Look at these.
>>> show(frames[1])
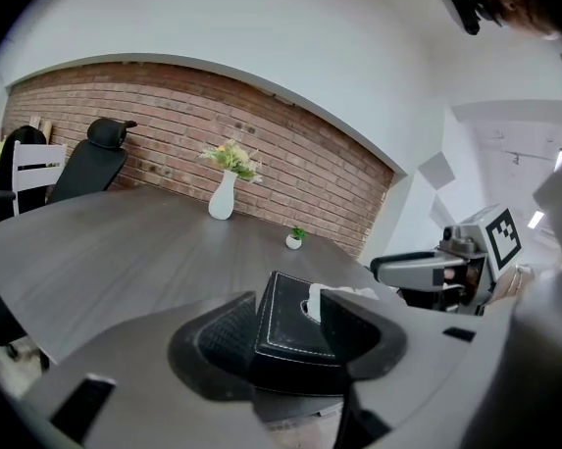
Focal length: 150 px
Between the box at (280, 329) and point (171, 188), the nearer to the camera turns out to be the box at (280, 329).
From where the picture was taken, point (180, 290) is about 9 inches away.
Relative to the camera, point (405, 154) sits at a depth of 31 inches.
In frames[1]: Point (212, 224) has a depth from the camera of 21 inches.
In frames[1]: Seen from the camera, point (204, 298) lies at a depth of 9 inches.
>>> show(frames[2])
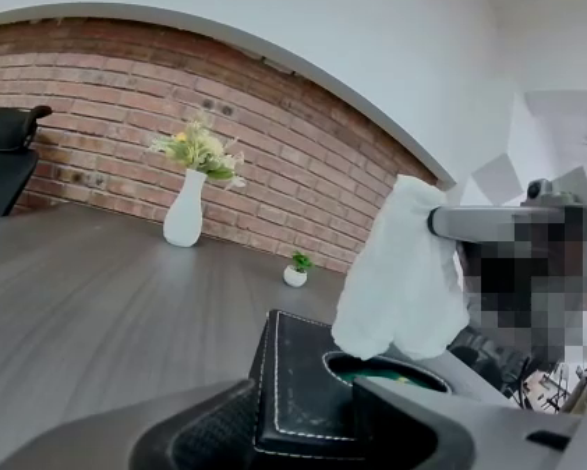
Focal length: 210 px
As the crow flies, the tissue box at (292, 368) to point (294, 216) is 30 inches.
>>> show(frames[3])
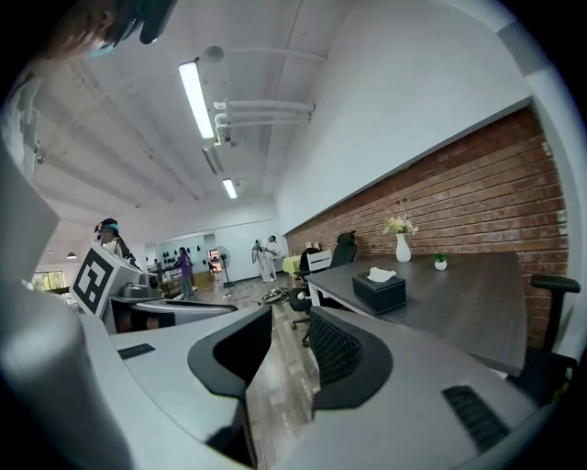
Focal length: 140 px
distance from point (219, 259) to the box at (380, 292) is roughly 200 inches
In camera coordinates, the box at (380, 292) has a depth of 15 inches.
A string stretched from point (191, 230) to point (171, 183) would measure 72 inches.
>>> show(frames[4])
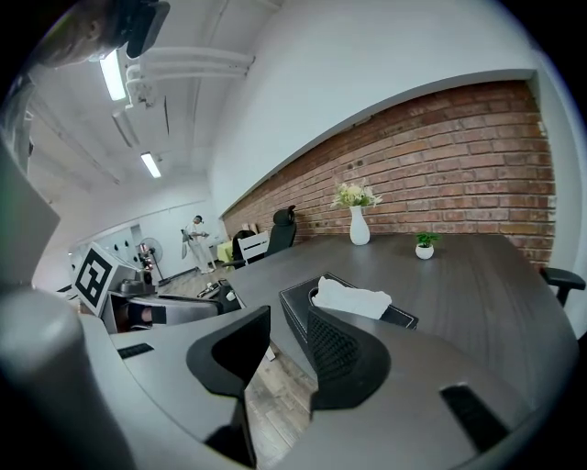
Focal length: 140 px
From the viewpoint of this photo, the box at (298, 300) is 9 inches away.
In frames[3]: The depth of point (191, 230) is 176 inches.
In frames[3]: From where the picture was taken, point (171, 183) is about 130 inches away.
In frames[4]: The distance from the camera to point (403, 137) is 20 inches.
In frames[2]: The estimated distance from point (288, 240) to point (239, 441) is 32 inches.
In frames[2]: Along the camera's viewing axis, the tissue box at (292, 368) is 4 inches out.
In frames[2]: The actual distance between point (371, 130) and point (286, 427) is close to 41 inches.
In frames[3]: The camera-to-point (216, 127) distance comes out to 57 inches.
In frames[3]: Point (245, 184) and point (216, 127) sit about 110 inches from each other.
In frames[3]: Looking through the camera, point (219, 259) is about 180 inches away.
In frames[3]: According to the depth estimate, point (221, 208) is 187 inches from the camera.
